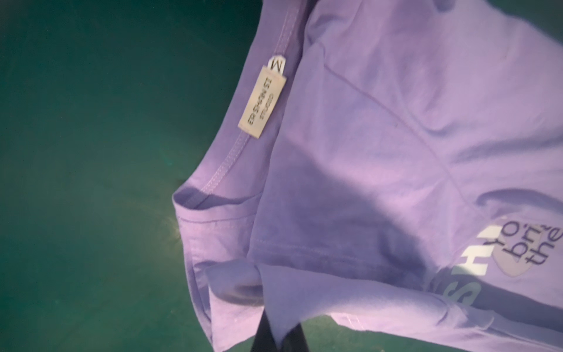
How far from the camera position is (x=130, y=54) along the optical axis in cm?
12.8

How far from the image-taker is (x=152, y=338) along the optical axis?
0.195 meters

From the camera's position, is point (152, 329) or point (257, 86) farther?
point (152, 329)

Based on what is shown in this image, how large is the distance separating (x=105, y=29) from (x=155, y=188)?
10.0 centimetres

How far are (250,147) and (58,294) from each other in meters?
0.220

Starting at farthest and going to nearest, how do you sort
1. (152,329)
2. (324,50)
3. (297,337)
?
(152,329), (324,50), (297,337)

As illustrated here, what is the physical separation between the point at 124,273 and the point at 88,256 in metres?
0.032

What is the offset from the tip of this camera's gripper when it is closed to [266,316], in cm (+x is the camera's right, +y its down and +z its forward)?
(-0.4, -0.1, -1.7)

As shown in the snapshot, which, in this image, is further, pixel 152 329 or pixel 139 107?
pixel 152 329

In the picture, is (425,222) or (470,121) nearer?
(470,121)

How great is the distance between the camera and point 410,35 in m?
0.115

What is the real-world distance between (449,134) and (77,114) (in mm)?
255

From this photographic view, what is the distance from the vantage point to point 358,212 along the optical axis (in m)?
0.148

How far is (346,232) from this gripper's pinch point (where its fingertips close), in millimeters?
81

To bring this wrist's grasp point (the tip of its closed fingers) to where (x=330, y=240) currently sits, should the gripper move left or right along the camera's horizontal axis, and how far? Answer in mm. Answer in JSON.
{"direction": "right", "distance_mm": 41}

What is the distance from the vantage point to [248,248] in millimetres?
162

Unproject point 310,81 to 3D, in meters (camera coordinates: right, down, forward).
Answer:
(0.019, -0.057, 0.123)

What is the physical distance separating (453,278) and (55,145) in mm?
331

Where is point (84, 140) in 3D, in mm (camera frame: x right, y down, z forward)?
(-141, -27, 142)

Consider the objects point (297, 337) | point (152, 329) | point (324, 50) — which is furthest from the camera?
point (152, 329)

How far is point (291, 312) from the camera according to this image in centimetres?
8.1

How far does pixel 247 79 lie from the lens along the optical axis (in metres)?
0.129

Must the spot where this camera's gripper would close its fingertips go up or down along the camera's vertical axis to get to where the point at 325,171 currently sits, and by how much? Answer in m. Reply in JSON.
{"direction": "up", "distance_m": 0.057}

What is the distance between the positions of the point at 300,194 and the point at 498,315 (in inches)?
8.24

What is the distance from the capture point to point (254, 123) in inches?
5.36

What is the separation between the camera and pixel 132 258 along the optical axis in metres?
0.170

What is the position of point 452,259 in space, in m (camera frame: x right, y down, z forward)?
(0.144, 0.062, 0.164)
